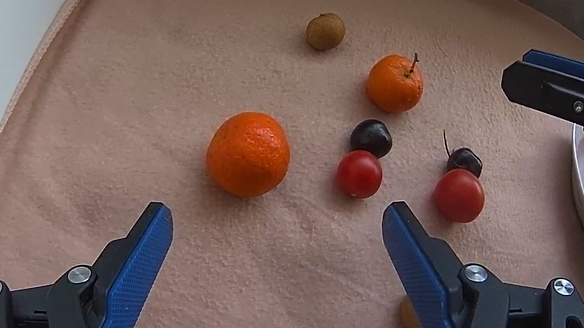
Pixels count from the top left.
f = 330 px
**gripper aperture needed for the brown longan at (325, 32)? Measure in mm.**
27mm

**Length of the straight line joining the peach blanket at (176, 62) and the brown longan at (325, 32)? Measure in mm.**
97mm

**Quick one: depth of the brown longan at (325, 32)? Measure in mm.**
213mm

